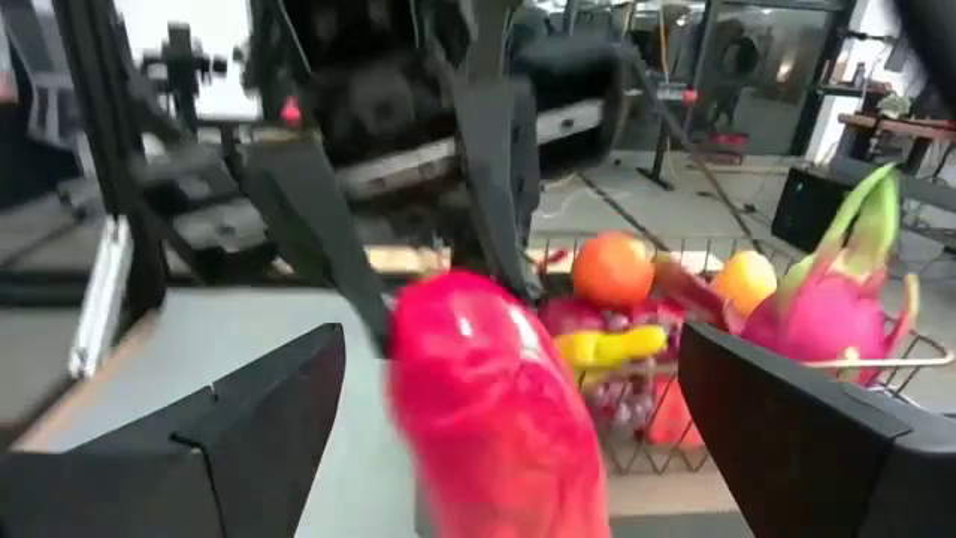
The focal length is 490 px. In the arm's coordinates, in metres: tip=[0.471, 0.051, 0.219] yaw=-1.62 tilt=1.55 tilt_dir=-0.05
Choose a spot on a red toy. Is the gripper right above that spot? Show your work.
Red toy: at (493, 404)
Going straight down, the gripper lands at: (516, 397)
Offset right in the picture ≈ -0.006 m
Offset up in the picture ≈ 0.000 m
Picture right, in the arm's axes = (cos(yaw), sin(yaw)) = (cos(-1.62), sin(-1.62)) = (-0.049, -0.999)
Picture up, in the arm's axes = (-sin(yaw), cos(yaw)) = (0.999, -0.049)
Move = offset right · picture right + offset up · picture up = -0.006 · (-0.049, -0.999) + 0.000 · (0.999, -0.049) = (0.000, 0.006) m
Goal = tip + move = (0.471, 0.051) + (0.000, 0.006) = (0.471, 0.057) m
Distance to move = √(0.000² + 0.006²) = 0.006 m
Lined up (within 0.02 m)? 0.006 < 0.02, so yes
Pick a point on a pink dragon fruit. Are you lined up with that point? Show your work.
Pink dragon fruit: at (837, 322)
Going straight down, the gripper lands at: (516, 397)
Offset right in the picture ≈ 0.233 m
Offset up in the picture ≈ 0.186 m
Picture right, in the arm's axes = (cos(yaw), sin(yaw)) = (cos(-1.62), sin(-1.62)) = (-0.049, -0.999)
Picture up, in the arm's axes = (-sin(yaw), cos(yaw)) = (0.999, -0.049)
Move = offset right · picture right + offset up · picture up = 0.233 · (-0.049, -0.999) + 0.186 · (0.999, -0.049) = (0.174, -0.242) m
Goal = tip + move = (0.471, 0.051) + (0.174, -0.242) = (0.645, -0.191) m
Distance to move = √(0.174² + (-0.242)²) = 0.298 m
Lined up (within 0.02 m)? 0.298 ≥ 0.02, so no
